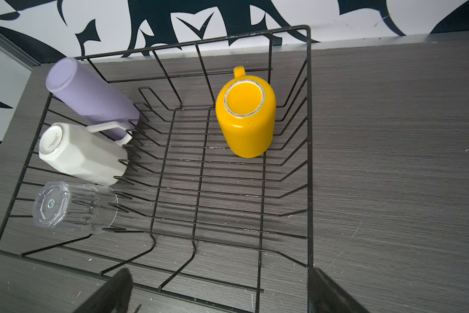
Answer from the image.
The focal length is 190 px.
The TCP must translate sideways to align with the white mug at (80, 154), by 0.215 m to the left.
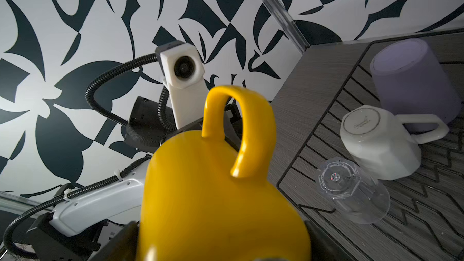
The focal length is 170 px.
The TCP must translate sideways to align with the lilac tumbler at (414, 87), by 0.260 m to the right.
